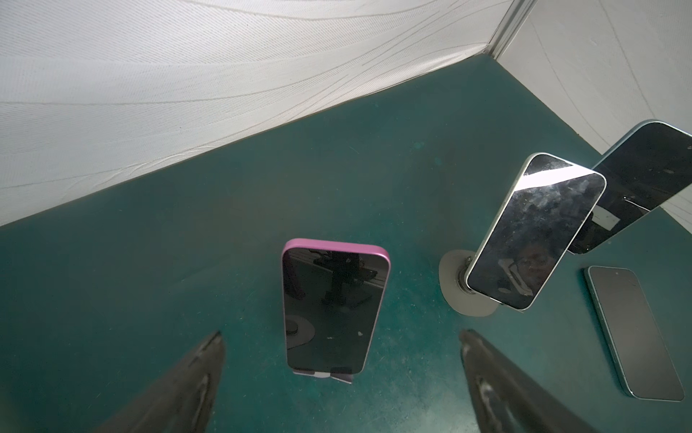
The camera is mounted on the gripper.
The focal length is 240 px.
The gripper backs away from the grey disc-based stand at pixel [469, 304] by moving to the left.
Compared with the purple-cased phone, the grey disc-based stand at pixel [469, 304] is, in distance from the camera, farther.
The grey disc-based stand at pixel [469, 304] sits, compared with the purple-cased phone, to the right in the photo.
